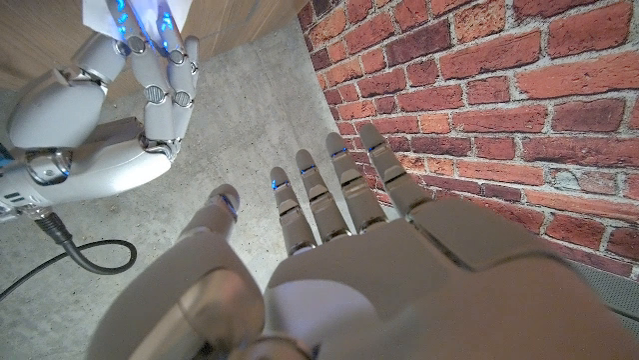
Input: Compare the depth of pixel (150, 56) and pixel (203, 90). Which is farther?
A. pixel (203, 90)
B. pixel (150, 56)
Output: A
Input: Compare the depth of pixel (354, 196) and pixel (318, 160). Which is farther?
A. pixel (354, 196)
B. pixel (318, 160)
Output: B
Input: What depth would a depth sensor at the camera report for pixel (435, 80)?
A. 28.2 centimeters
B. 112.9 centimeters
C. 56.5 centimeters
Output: C
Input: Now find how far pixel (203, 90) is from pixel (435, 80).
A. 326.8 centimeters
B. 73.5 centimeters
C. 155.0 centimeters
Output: B
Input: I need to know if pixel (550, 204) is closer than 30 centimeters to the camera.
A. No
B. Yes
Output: A
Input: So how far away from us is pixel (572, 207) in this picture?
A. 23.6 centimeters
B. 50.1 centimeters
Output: B
